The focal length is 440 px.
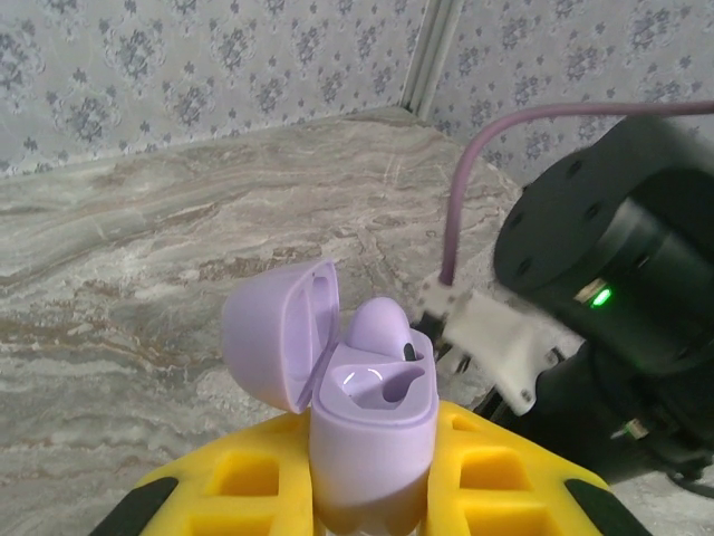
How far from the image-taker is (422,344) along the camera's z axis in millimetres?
77

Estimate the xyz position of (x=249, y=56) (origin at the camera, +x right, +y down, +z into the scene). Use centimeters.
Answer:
(-13.1, -26.4, 54.2)

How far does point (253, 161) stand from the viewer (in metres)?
0.53

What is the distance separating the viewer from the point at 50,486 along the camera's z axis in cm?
25.1

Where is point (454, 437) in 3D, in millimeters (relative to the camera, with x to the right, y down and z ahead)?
(16, 26, 68)

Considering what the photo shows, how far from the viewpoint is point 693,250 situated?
0.384 feet

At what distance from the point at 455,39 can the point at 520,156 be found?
0.22 m

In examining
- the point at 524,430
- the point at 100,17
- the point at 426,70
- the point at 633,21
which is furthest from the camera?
the point at 426,70

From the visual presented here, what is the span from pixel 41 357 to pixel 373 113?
1.900 ft

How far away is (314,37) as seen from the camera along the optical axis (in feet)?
1.94

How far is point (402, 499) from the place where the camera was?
0.06 m

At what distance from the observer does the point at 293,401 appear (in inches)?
2.66

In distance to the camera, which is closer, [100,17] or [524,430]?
[524,430]

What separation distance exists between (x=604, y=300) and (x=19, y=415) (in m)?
0.33

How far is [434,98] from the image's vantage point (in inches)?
31.34

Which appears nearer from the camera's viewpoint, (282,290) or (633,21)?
(282,290)

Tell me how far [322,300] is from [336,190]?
454 millimetres

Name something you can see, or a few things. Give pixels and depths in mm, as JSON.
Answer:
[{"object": "purple charging case", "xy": [368, 429], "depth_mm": 57}]
